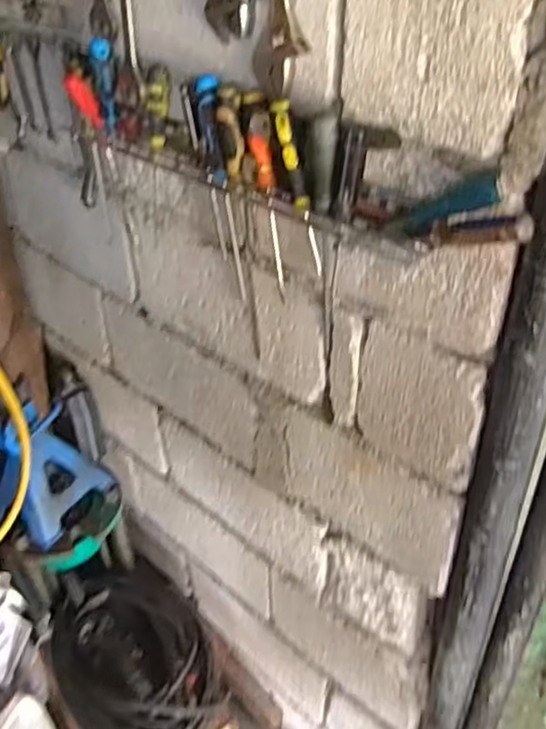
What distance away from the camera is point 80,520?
140.2 cm

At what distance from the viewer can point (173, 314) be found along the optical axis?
1.10 meters

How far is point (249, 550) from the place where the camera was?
133.1cm

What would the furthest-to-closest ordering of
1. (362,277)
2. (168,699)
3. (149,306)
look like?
(168,699), (149,306), (362,277)

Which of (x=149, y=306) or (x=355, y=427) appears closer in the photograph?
(x=355, y=427)

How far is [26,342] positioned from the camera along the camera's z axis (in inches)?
54.54

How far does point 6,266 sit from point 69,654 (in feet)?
2.52

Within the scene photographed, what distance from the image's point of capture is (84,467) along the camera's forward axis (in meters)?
1.40

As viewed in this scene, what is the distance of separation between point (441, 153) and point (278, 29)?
8.15 inches

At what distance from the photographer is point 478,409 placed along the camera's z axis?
0.76 m

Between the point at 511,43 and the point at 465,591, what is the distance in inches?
26.02

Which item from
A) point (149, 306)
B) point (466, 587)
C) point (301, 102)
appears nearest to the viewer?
point (301, 102)

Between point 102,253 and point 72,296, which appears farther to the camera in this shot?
point 72,296

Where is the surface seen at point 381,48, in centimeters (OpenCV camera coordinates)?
(10.0, -29.2, 62.8)

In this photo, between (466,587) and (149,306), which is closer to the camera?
(466,587)

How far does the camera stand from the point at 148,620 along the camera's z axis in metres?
1.42

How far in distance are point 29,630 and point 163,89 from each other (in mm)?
1159

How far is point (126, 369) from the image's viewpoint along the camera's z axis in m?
1.33

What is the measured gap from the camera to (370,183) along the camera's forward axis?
0.71 metres

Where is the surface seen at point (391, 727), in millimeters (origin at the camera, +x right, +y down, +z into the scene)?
(204, 624, 1251)

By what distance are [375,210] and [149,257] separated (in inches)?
18.10

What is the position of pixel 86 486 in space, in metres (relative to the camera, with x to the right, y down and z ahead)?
(-0.373, 0.240, 1.393)

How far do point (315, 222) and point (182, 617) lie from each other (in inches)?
38.47
